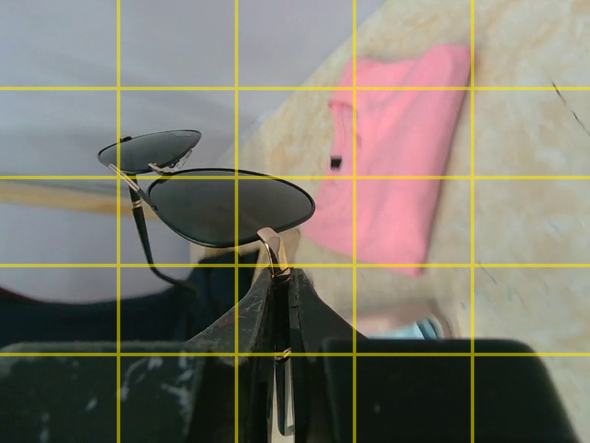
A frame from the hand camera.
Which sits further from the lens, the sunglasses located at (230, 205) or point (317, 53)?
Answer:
point (317, 53)
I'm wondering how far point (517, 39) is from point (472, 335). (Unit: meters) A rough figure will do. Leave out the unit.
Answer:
0.27
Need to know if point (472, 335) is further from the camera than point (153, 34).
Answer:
No
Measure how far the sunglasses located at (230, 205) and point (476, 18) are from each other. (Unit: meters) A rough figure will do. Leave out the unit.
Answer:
0.37
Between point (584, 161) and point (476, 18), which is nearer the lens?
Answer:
point (584, 161)
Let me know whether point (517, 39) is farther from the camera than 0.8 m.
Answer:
No
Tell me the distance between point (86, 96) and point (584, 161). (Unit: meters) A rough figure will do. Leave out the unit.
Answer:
0.68
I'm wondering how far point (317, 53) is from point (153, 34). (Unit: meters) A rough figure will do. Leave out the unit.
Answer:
0.24
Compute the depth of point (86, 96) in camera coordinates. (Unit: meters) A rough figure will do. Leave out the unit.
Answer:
0.60
